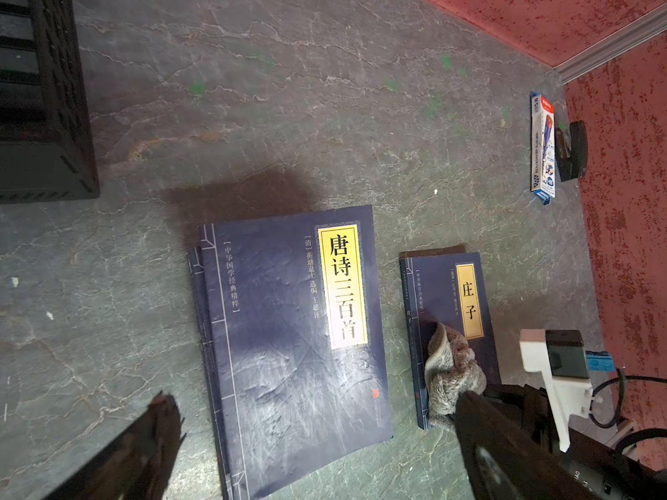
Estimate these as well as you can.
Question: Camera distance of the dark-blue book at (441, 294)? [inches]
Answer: 14.4in

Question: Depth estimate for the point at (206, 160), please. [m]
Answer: 0.246m

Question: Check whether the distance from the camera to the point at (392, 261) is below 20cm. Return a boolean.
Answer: False

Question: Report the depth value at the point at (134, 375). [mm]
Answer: 202mm

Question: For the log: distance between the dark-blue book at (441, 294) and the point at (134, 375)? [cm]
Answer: 33.0cm

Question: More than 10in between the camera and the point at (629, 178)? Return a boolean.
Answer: True

